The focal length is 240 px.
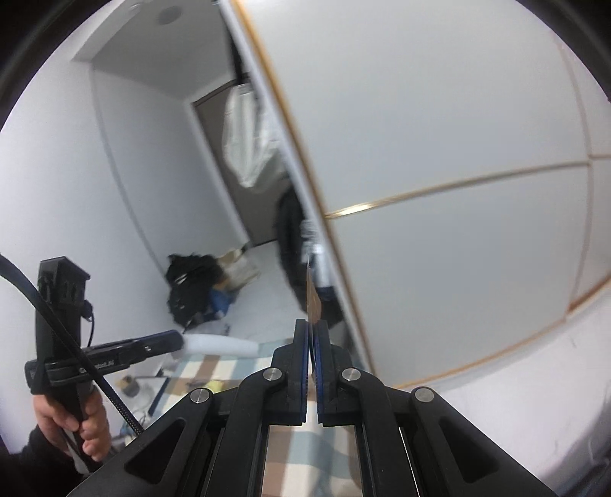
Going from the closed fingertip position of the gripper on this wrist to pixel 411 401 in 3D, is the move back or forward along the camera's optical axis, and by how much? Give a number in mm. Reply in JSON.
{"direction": "back", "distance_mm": 66}

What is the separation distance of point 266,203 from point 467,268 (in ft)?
7.966

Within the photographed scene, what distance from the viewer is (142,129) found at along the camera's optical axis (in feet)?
4.417

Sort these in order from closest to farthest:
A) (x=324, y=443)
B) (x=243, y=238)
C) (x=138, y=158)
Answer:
(x=324, y=443) → (x=138, y=158) → (x=243, y=238)

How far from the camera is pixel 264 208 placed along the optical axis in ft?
8.569

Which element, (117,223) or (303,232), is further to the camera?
(117,223)

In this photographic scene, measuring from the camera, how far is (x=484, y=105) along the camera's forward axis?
0.832ft

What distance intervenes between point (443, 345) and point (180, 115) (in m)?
2.910

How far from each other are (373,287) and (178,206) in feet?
6.215

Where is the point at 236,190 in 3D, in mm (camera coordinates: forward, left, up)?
(2521, 865, 861)

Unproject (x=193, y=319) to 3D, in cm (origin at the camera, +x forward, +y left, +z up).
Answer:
(158.2, 89.0, -40.7)

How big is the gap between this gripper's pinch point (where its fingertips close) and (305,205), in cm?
28.5

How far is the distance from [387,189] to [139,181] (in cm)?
177.2

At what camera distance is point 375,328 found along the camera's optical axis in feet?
1.626

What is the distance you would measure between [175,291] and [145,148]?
121.4cm

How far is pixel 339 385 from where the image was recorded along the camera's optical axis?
0.076 meters

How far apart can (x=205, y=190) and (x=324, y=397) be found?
100.94 inches

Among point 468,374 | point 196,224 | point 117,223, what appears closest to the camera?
point 468,374

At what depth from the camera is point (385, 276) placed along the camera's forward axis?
431 mm

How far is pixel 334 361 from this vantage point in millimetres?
90

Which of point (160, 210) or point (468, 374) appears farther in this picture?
point (160, 210)

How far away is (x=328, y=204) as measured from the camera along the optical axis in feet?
1.232

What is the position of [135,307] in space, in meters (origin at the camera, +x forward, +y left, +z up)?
(1.113, 1.064, -0.257)

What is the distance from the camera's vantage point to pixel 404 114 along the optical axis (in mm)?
291

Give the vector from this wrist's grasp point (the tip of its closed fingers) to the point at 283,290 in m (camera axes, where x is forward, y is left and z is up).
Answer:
(1.512, 0.196, -0.140)

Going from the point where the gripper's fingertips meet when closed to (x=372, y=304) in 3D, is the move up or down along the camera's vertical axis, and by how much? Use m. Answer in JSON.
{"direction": "down", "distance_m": 0.042}

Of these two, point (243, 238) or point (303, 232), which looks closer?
point (303, 232)
